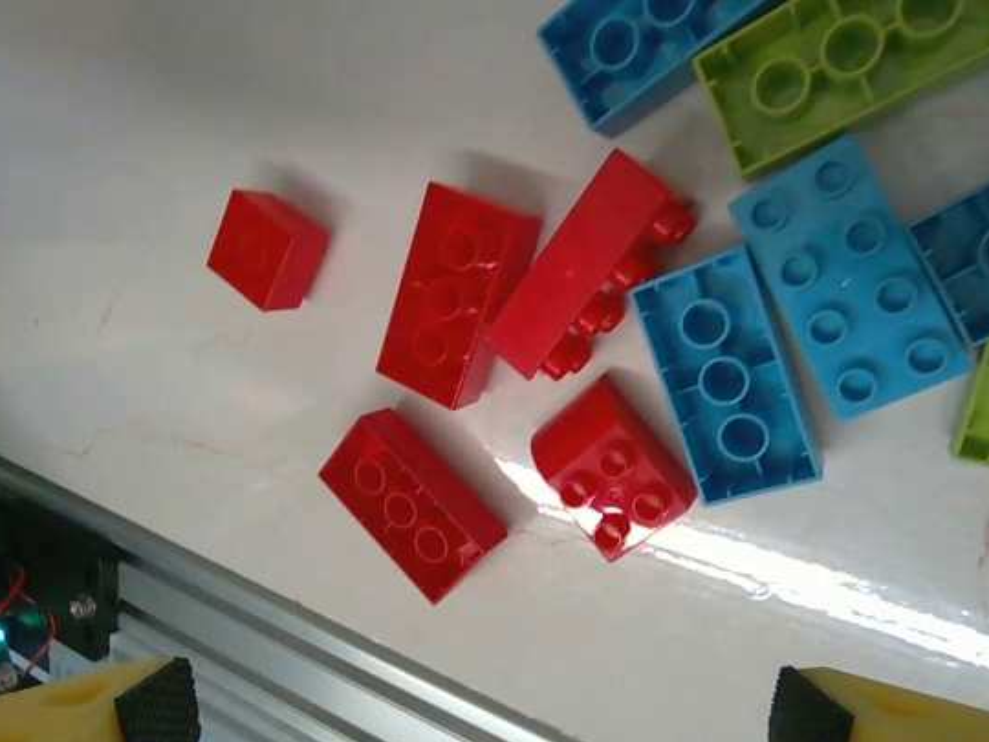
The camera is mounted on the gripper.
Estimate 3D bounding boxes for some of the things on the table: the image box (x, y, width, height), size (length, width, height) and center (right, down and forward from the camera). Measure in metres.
- red toy brick: [489, 150, 209, 229], [0.061, 0.026, 0.031], [0.030, -0.027, 0.210] m
- red toy brick: [531, 376, 167, 186], [0.045, 0.034, 0.022], [0.036, 0.029, 0.220] m
- red toy brick: [319, 409, 188, 196], [0.064, 0.035, 0.022], [-0.027, 0.045, 0.253] m
- red toy brick: [207, 189, 123, 122], [0.035, 0.034, 0.024], [-0.078, -0.044, 0.264] m

